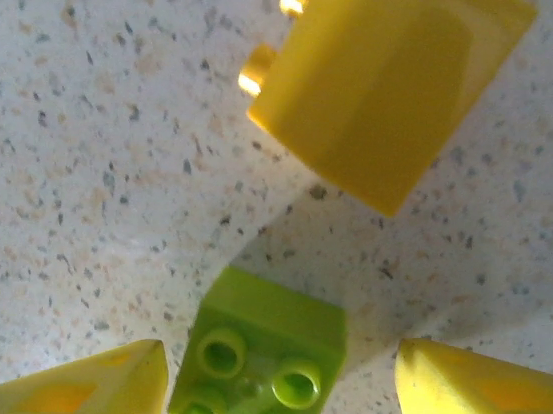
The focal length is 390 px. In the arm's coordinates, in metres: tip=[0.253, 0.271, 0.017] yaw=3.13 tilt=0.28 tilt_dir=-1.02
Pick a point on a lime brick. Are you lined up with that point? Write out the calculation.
Lime brick: at (252, 345)
Going straight down, the gripper lands at: (280, 359)
Error right in the image ≈ -0.003 m
Error up in the image ≈ 0.011 m
Image right, in the arm's axes = (cos(yaw), sin(yaw)) = (cos(3.13), sin(3.13)) = (-1.000, 0.012)
Image up, in the arm's axes = (-sin(yaw), cos(yaw)) = (-0.012, -1.000)
Move = error right * image right + error up * image up = -0.003 * (-1.000, 0.012) + 0.011 * (-0.012, -1.000) = (0.003, -0.011) m
Target = tip + move = (0.253, 0.271) + (0.003, -0.011) = (0.256, 0.260) m
Length of the move = sqrt(0.003^2 + (-0.011)^2) = 0.011 m
Lined up (within 0.02 m)? 0.011 < 0.02, so yes
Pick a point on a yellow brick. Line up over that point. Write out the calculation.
Yellow brick: at (393, 79)
Going straight down, the gripper lands at: (280, 359)
Error right in the image ≈ 0.020 m
Error up in the image ≈ 0.060 m
Image right, in the arm's axes = (cos(yaw), sin(yaw)) = (cos(3.13), sin(3.13)) = (-1.000, 0.012)
Image up, in the arm's axes = (-sin(yaw), cos(yaw)) = (-0.012, -1.000)
Move = error right * image right + error up * image up = 0.020 * (-1.000, 0.012) + 0.060 * (-0.012, -1.000) = (-0.021, -0.060) m
Target = tip + move = (0.253, 0.271) + (-0.021, -0.060) = (0.232, 0.211) m
Length of the move = sqrt((-0.021)^2 + (-0.060)^2) = 0.064 m
Already lined up (within 0.02 m)? 0.064 >= 0.02, so no
